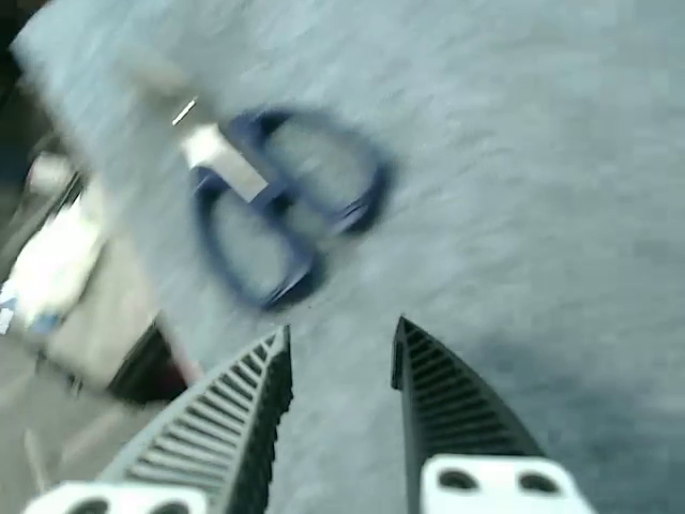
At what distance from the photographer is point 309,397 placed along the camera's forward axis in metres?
0.185

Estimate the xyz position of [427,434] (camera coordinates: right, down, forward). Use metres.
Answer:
(0.018, 0.033, 0.089)

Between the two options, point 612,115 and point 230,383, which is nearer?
point 230,383

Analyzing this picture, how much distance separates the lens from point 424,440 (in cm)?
8.8

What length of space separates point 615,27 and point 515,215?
0.249 ft

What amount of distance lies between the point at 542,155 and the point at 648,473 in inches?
3.98

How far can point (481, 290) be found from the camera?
166 millimetres

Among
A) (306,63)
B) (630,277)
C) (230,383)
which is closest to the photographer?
(230,383)

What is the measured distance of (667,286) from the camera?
0.143 m

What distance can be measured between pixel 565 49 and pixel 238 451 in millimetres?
172

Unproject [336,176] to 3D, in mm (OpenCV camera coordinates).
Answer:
(2, -31, 197)

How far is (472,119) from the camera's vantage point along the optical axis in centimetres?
18.1

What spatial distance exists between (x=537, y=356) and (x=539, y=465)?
0.269ft

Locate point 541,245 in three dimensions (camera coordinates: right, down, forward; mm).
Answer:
(69, -2, 161)

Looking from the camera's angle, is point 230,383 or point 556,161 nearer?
point 230,383

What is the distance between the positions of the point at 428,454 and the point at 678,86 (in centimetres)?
14.9

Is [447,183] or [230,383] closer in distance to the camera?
[230,383]

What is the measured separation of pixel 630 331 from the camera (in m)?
0.144

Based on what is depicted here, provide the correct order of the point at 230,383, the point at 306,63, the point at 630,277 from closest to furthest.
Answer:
the point at 230,383 → the point at 630,277 → the point at 306,63

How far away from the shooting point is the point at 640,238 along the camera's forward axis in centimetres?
14.9

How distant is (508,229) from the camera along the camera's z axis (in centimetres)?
16.6

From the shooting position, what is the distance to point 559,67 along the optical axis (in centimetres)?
17.4

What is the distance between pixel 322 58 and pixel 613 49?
0.373ft
